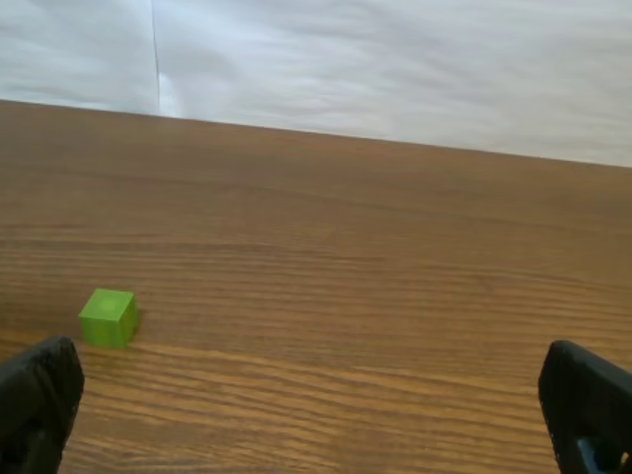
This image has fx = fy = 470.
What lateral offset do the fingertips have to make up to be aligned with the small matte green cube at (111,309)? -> left 0.137 m
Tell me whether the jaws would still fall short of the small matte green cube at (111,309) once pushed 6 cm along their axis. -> yes
